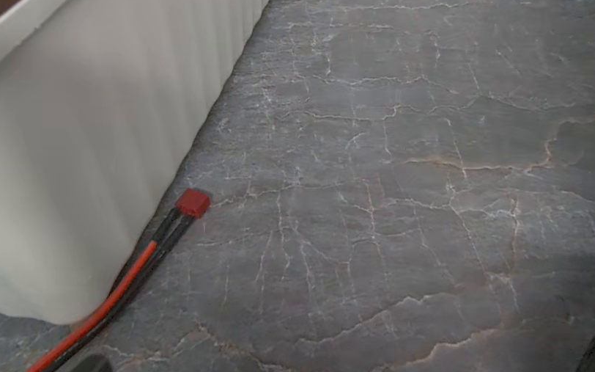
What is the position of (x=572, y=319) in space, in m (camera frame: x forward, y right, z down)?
(0.209, 0.119, 0.053)

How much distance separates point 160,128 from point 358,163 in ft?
0.337

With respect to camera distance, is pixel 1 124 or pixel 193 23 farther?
pixel 193 23

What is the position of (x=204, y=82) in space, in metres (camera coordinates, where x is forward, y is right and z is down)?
(0.269, -0.049, -0.054)

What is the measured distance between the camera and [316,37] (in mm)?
338

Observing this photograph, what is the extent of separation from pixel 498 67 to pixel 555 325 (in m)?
0.167

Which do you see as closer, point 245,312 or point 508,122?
point 245,312

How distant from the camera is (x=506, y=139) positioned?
27.2 cm

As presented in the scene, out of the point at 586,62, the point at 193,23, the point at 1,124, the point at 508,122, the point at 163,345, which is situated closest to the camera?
the point at 1,124

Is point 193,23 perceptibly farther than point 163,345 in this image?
Yes

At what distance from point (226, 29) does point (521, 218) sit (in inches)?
7.36

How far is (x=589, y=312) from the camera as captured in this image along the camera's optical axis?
0.210 meters

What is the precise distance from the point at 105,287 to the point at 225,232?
0.055 metres

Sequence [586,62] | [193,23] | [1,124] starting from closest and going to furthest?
[1,124] → [193,23] → [586,62]

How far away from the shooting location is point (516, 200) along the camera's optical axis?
24.6 centimetres

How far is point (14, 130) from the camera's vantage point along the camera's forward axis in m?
0.146

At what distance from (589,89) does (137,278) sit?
0.280m

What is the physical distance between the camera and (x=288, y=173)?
0.873 feet

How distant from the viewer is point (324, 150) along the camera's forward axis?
0.899ft

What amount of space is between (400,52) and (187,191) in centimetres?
16.7

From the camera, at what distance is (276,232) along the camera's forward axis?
244mm

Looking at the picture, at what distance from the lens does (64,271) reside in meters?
0.193

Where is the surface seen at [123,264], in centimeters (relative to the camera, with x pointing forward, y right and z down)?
(22.8, -7.3, 3.0)
